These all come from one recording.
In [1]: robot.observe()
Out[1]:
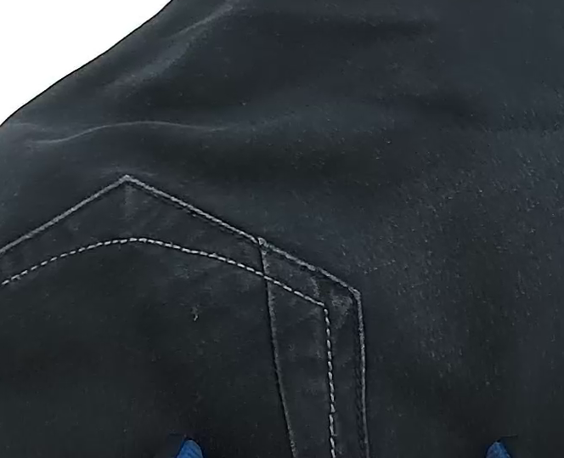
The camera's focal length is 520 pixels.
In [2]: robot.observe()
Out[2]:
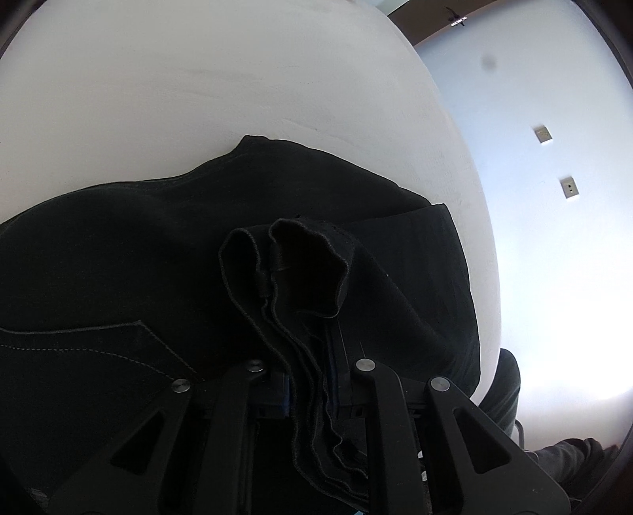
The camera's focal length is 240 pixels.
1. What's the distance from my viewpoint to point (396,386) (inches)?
I'd estimate 2.8 in.
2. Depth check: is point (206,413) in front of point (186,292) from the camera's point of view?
Yes
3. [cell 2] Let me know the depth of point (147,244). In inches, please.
The depth is 3.6 in.
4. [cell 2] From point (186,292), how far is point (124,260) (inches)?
roughly 1.3 in
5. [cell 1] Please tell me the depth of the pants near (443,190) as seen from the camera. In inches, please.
It's about 4.9 in away.
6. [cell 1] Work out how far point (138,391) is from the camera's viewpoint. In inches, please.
It's roughly 4.6 in from the lens.
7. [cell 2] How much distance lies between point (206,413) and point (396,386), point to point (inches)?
About 2.6 in.
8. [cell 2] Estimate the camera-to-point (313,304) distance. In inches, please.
Its depth is about 4.0 in.
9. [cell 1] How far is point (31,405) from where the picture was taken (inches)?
4.6 in.
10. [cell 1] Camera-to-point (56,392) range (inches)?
The depth is 4.6 in.
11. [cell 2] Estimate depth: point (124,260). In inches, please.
It's 3.3 in away.
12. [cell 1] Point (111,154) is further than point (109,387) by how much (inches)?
Roughly 0.8 in farther from the camera.
